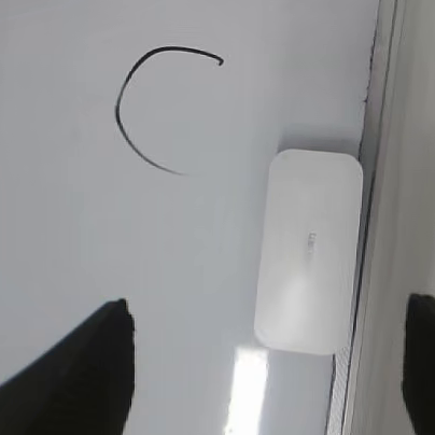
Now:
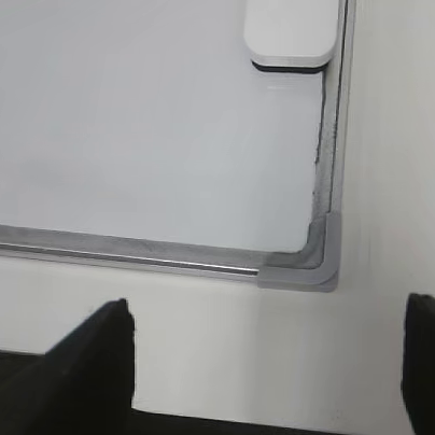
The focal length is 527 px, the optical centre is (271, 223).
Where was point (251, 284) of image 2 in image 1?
out of view
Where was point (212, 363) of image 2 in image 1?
out of view
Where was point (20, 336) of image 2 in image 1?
out of view
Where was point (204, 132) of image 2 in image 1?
[217, 404]
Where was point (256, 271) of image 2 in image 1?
out of view
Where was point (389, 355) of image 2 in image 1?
out of view
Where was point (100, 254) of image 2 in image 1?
out of view
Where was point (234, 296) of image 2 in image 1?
out of view
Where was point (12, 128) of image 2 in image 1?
hidden
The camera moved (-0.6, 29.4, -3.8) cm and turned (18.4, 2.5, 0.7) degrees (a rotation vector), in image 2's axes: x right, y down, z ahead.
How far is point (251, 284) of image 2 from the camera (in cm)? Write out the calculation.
Match in image 1: out of view, so can't triangulate
Depth by eye: about 31.1 cm
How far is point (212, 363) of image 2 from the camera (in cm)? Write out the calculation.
Match in image 1: out of view, so can't triangulate
Depth by eye: about 29.6 cm
